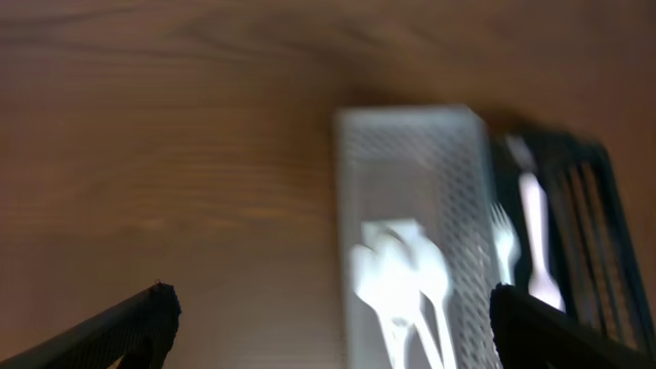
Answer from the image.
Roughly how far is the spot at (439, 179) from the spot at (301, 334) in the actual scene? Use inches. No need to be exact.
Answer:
They're about 9 in apart.
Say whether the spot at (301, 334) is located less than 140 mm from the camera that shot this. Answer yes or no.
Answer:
no
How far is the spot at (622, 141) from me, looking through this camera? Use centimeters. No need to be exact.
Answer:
About 41 cm from the camera.
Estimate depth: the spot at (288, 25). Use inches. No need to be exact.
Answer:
17 in.
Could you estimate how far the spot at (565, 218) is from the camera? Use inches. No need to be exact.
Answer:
Approximately 14 in.
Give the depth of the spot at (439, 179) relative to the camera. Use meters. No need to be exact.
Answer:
The spot at (439, 179) sits about 0.38 m away.
